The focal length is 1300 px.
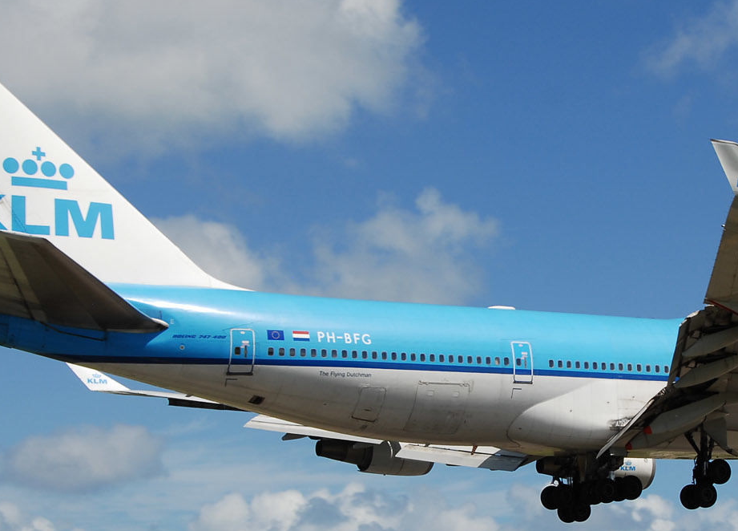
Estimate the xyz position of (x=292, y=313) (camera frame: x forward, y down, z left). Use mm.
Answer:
(20638, 759, 1193)

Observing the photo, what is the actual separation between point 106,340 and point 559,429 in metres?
7.98

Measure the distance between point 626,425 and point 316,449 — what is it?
6288mm

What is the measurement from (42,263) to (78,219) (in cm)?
389

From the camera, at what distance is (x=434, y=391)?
2116 centimetres

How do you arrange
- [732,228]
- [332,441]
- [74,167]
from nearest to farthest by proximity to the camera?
1. [732,228]
2. [74,167]
3. [332,441]

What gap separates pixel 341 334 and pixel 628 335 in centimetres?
589

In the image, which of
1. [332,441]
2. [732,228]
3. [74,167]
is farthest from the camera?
[332,441]

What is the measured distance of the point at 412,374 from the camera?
21.0 metres

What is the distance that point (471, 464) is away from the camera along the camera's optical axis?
26629 mm

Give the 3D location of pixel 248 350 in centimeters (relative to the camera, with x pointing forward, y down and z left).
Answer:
(2004, 131, 184)

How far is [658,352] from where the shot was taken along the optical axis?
2348cm

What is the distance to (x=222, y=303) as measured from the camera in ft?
66.7

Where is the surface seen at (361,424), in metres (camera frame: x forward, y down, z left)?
(21.37, 2.62, 0.12)

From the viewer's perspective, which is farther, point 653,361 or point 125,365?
point 653,361

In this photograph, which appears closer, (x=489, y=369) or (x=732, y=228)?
(x=732, y=228)

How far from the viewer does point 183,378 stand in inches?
784

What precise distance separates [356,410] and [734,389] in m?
6.44

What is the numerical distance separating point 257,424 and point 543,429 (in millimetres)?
5630

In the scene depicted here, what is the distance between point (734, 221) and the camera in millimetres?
17939

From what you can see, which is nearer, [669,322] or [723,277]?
[723,277]

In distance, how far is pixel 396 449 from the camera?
25.7 metres

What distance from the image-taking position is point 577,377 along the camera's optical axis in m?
22.5
